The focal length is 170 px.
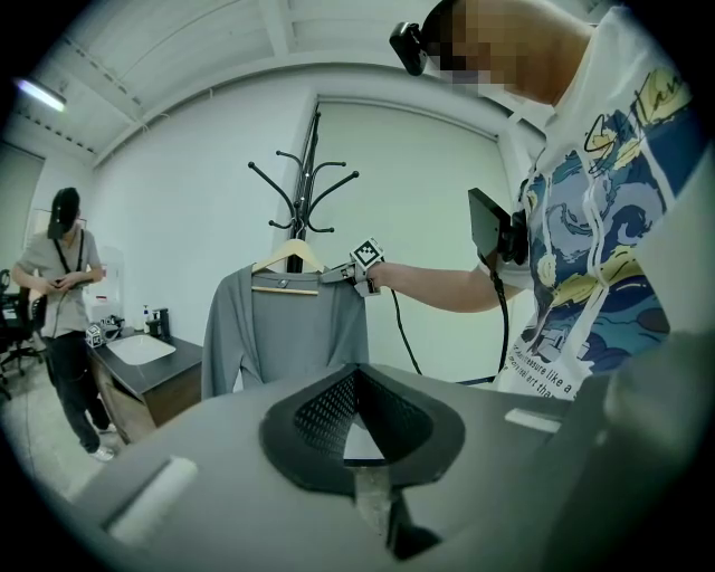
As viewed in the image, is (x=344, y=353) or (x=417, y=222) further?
(x=417, y=222)

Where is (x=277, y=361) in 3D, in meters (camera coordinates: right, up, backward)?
(-0.245, -0.236, -0.457)

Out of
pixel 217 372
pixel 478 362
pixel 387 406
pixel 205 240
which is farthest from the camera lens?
pixel 478 362

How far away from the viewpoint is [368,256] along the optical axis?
0.450 metres

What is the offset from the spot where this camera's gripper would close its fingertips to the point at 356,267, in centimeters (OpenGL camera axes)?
(-1.3, 9.7, -34.8)

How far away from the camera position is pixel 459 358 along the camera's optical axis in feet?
3.036

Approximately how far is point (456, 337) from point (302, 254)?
0.979 metres

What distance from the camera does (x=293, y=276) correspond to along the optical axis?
0.483 metres

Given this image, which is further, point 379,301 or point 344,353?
point 379,301

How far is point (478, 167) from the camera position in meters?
0.937

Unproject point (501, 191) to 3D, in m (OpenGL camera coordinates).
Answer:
(1.069, 0.692, -0.951)

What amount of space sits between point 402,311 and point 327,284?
0.562m

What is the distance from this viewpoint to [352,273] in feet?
1.554

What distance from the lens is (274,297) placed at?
1.518 ft

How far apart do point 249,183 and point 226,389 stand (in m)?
0.986

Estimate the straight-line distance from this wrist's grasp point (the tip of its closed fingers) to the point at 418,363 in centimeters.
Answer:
96.7

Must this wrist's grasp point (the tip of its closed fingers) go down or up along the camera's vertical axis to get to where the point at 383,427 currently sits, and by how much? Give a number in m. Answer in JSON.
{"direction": "down", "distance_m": 0.027}

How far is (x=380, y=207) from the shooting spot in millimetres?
904

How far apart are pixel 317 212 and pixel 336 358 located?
0.754m

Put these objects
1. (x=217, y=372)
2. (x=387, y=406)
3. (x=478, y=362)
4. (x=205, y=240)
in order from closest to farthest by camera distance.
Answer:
(x=387, y=406)
(x=217, y=372)
(x=205, y=240)
(x=478, y=362)

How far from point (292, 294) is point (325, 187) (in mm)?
710

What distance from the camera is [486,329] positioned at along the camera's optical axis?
0.936 metres

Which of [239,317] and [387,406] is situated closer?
[387,406]

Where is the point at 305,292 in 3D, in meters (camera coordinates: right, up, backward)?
(-0.153, -0.025, -0.475)

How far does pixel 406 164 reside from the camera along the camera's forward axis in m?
0.907

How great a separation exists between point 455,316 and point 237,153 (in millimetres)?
1681

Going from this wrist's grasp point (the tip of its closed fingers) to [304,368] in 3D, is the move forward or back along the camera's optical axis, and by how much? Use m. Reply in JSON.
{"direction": "forward", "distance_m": 0.349}
